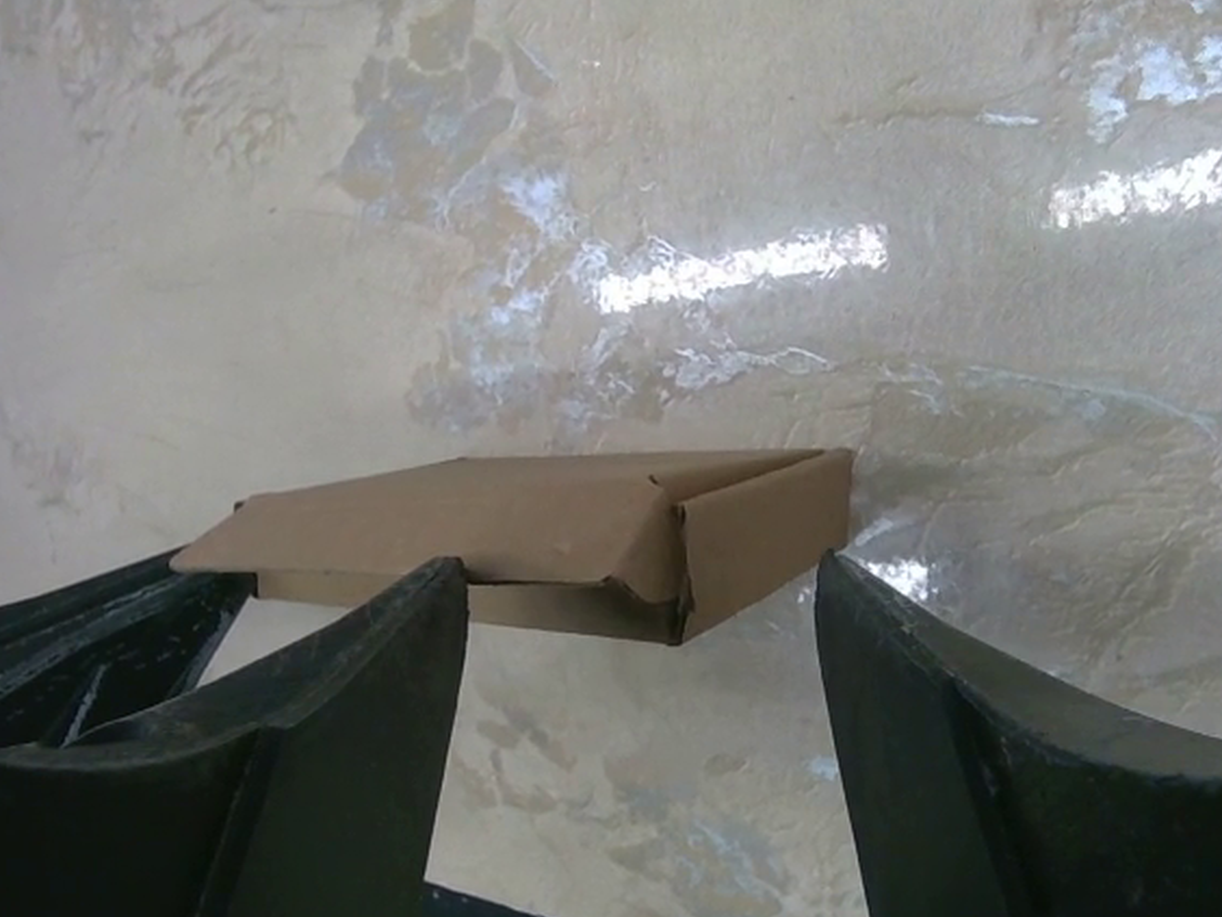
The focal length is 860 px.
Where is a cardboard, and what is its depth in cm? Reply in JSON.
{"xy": [653, 545], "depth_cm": 14.6}
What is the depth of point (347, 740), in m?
0.090
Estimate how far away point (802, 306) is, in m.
0.214
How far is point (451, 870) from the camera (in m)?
0.320
